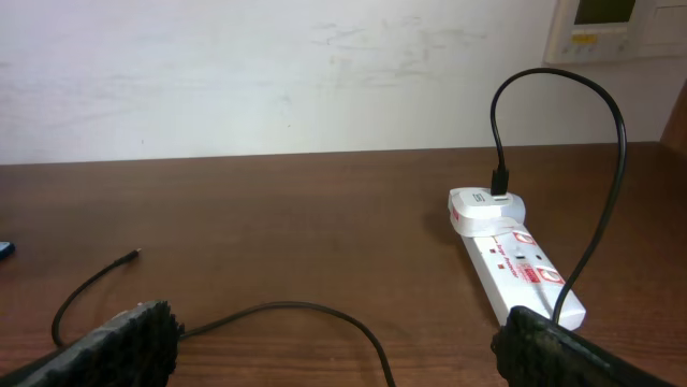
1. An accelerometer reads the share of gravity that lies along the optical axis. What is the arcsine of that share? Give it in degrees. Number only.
30
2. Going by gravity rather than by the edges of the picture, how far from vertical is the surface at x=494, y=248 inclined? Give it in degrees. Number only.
84
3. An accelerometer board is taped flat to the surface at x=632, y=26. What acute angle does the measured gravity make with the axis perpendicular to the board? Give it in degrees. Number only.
88
